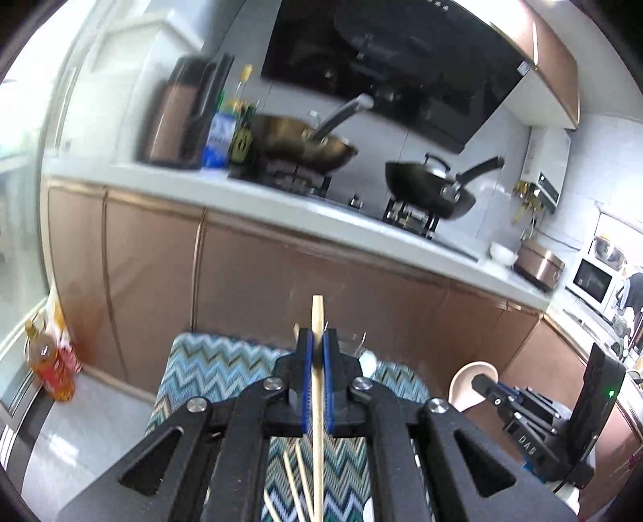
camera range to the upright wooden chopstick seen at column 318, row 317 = 13.4 centimetres.
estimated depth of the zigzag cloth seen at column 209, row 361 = 45.5 centimetres.
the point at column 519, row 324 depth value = 66.9 centimetres.
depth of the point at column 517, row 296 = 59.1 centimetres.
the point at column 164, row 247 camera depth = 43.4 centimetres.
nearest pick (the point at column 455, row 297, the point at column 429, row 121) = The point at column 455, row 297.
